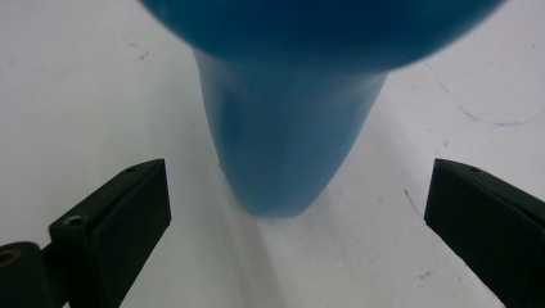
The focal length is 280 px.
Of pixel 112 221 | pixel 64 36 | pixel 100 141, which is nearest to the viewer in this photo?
pixel 112 221

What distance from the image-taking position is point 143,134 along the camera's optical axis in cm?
17.2

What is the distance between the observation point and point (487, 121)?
17.9cm

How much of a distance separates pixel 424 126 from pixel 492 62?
0.076 m

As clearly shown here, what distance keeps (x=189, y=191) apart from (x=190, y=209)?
10 mm

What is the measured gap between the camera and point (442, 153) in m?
0.171

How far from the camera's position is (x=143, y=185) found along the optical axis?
8.0cm

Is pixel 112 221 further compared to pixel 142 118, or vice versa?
pixel 142 118

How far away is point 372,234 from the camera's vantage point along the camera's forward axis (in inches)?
6.10

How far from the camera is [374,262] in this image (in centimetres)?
15.0

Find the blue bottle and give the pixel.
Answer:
[283,154]

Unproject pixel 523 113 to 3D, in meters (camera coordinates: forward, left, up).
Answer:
(0.181, -0.164, 0.026)

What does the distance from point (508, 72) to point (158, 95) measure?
0.780 ft

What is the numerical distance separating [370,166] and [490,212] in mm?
96

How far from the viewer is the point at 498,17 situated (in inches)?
8.16

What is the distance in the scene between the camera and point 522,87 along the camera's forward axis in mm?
188

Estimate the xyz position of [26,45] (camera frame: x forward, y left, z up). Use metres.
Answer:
(0.192, 0.169, 0.075)

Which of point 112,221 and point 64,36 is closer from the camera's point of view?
point 112,221
